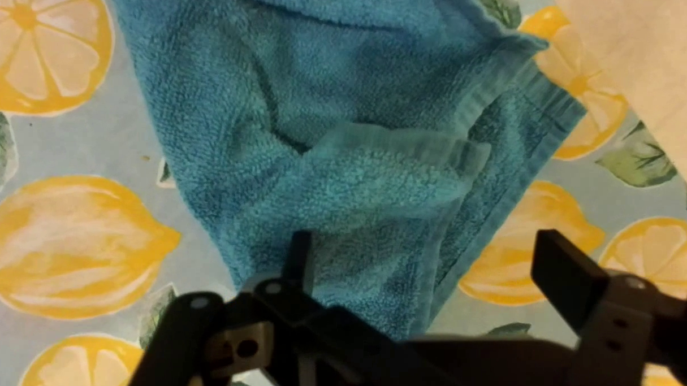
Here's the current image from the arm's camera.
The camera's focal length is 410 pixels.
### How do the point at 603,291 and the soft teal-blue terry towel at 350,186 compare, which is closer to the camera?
The point at 603,291.

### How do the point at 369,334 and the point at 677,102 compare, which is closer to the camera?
The point at 369,334.

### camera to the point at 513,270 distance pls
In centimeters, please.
21.6 centimetres.

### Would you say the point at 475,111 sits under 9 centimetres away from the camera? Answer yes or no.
No.

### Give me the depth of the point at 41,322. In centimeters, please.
19.5 centimetres.

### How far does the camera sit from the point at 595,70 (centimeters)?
20.9 centimetres.

